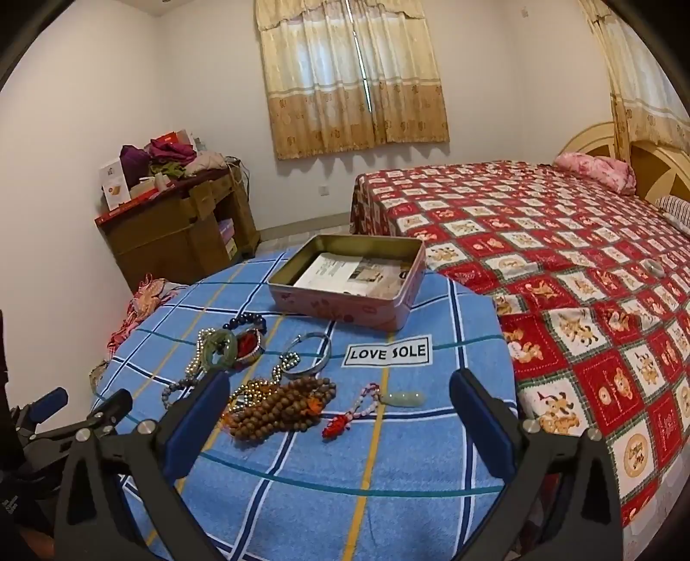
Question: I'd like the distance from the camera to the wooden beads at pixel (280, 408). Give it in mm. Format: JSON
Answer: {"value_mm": 222}

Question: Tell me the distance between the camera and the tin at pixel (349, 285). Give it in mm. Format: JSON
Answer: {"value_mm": 406}

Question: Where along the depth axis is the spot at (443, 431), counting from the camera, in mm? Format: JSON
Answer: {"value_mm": 186}

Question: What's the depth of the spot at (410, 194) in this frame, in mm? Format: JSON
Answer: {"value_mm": 826}

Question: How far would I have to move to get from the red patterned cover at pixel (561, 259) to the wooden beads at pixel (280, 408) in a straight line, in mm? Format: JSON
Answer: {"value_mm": 524}

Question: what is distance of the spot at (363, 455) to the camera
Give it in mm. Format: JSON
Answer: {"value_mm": 188}

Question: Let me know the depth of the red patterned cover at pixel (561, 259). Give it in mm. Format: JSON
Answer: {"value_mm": 364}

